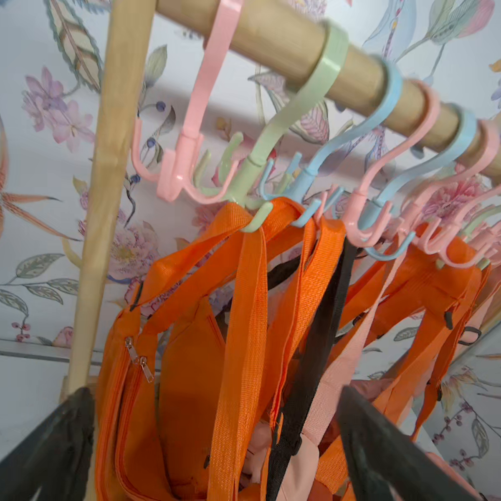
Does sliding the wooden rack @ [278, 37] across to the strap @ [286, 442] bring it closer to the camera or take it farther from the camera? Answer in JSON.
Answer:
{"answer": "farther"}
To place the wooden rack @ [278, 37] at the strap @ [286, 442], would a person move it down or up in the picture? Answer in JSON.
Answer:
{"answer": "down"}
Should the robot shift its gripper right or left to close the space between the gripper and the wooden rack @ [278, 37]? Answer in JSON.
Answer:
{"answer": "right"}
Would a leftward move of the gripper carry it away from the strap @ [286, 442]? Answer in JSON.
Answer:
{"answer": true}
